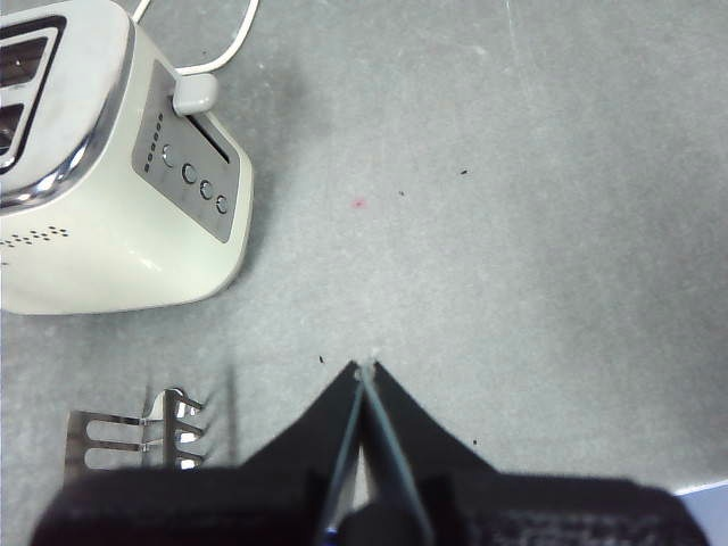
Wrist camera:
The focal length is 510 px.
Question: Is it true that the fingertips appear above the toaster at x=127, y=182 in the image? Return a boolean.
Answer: False.

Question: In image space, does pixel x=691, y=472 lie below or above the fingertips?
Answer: Below.

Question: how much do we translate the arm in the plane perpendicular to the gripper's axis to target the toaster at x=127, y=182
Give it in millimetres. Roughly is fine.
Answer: Left 139 mm; up 13 mm.

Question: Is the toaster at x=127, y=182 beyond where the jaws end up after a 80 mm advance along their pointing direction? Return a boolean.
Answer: True

